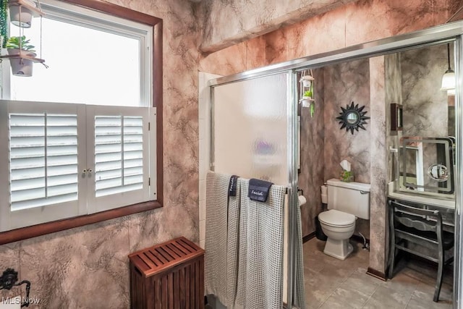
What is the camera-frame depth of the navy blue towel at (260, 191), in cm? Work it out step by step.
Edge pixels: (248, 188), (269, 192)
Physical span parallel to the image plane: about 14.0 cm
Span in the image = sqrt((269 - 248)^2 + (192 - 188)^2) = 21 px
Focal length: about 230 px
Distance = focal length * physical span / span in the image = 230 * 14.0 / 21 = 153.3 cm
